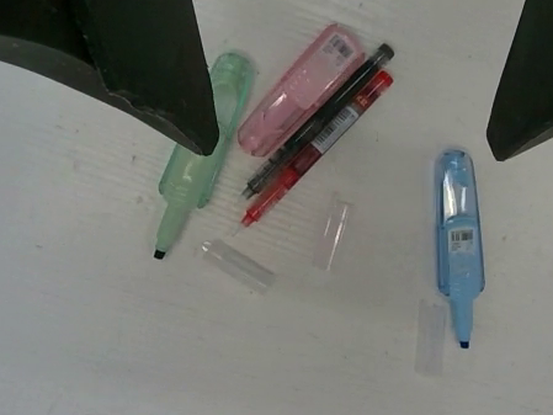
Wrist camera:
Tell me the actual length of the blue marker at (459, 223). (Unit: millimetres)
Around 117 millimetres.
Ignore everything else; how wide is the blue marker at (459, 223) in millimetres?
Around 26 millimetres.
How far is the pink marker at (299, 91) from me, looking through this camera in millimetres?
Around 258 millimetres.
